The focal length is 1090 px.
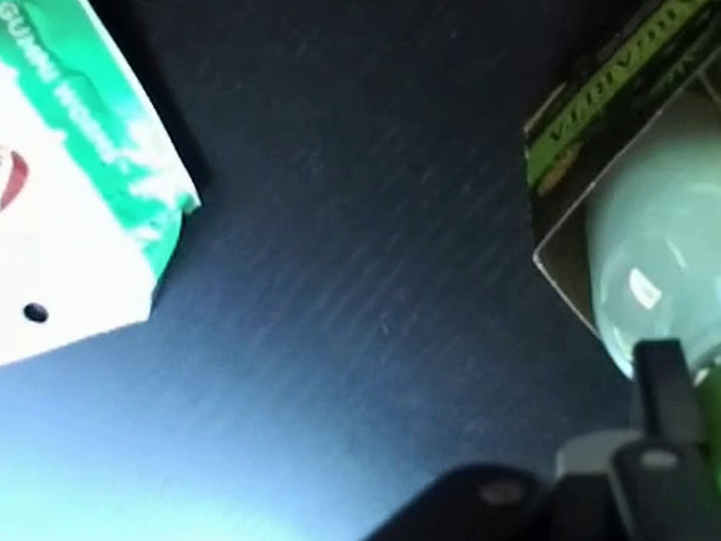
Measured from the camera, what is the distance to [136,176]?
1.256ft

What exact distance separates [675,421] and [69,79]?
0.28m

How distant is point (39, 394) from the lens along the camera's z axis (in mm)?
441

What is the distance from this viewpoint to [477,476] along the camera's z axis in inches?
4.74

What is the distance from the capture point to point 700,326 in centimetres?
17.5

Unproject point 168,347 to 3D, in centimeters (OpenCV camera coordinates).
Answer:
(-6.8, 2.8, 42.0)

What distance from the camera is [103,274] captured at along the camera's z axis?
40.5 cm

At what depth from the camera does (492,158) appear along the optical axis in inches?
14.26

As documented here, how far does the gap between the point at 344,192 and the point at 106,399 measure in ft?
0.43

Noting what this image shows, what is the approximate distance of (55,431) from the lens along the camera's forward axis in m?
0.45

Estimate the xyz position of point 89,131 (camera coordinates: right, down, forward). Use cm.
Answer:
(-8.4, -4.5, 37.5)

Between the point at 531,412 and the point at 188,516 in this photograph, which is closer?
the point at 531,412

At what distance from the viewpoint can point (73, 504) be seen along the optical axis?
1.517 feet

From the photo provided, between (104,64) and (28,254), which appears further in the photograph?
(28,254)

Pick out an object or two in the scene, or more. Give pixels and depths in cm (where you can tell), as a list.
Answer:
- green Margarita crate [641, 58]
- green-capped bottle [708, 240]: 18.9 cm

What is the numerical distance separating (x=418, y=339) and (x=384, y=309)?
1.7 centimetres

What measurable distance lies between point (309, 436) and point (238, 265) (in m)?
0.07

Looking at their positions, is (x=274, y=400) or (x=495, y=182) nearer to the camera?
(x=495, y=182)
